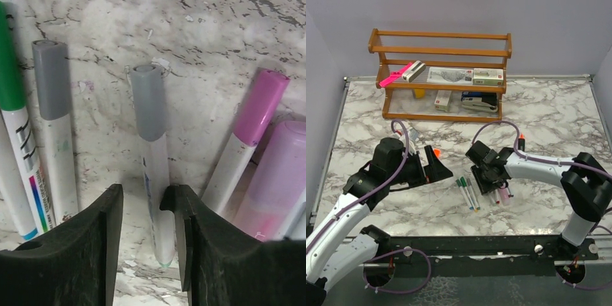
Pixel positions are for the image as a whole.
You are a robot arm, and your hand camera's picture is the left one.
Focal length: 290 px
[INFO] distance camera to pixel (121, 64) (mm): 118
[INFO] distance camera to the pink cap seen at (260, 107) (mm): 115
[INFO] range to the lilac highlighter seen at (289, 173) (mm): 121
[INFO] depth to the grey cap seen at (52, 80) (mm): 117
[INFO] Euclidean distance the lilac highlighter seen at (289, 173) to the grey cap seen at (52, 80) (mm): 107
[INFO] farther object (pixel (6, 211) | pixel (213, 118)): pixel (6, 211)
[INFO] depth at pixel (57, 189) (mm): 146
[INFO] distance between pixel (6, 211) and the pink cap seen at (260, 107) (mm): 154
